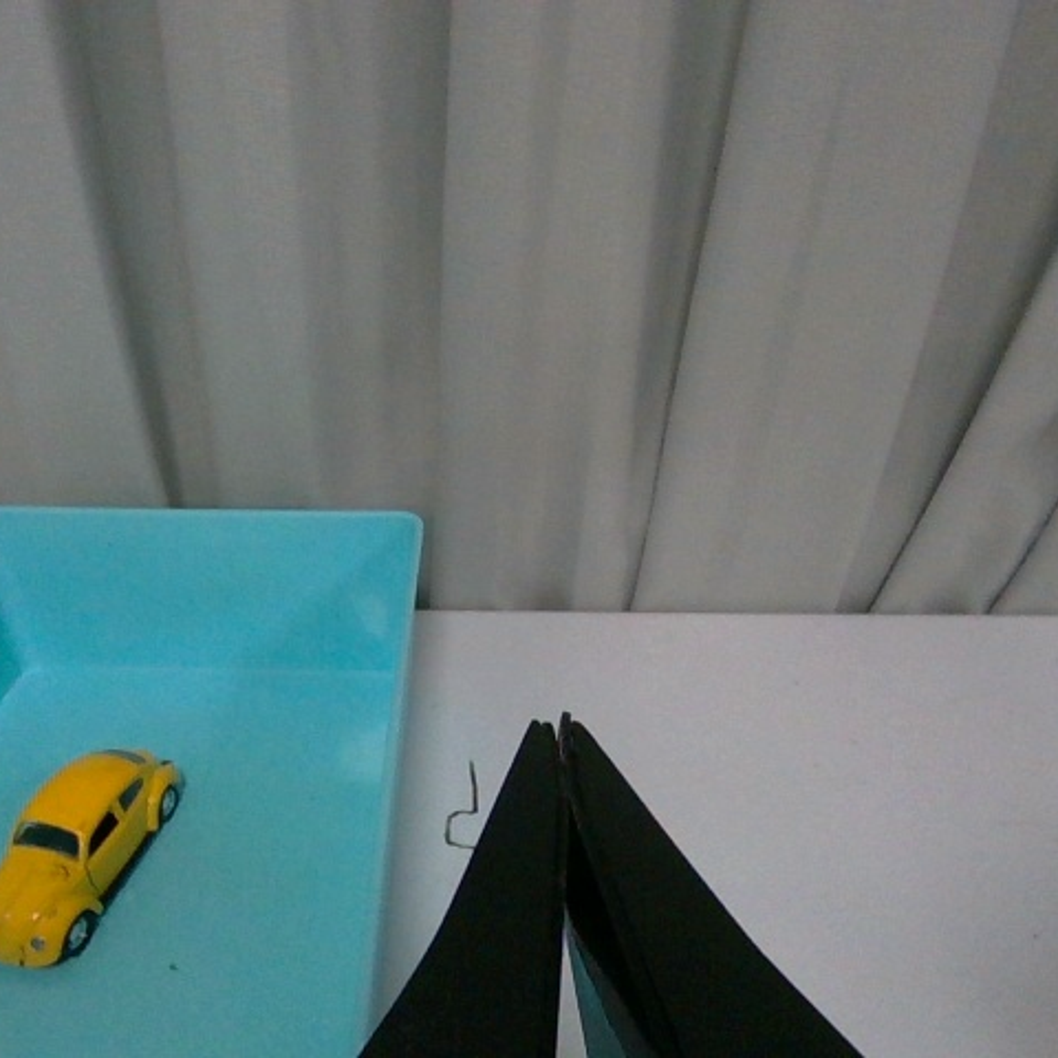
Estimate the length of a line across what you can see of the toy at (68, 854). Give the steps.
Actual size ≈ 4.6 cm
Edge pixels: (17, 820), (112, 883)
Size in the image = √((112 - 17)² + (883 - 820)²) = 114 px
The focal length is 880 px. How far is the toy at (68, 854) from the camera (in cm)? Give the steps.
Depth = focal length · actual size / size in the image = 880 · 4.6 / 114 = 35.5 cm
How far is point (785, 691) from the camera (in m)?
0.501
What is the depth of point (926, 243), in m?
0.422
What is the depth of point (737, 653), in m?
0.530
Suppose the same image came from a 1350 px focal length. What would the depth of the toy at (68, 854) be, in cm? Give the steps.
Depth = focal length · actual size / size in the image = 1350 · 4.6 / 114 = 54.5 cm
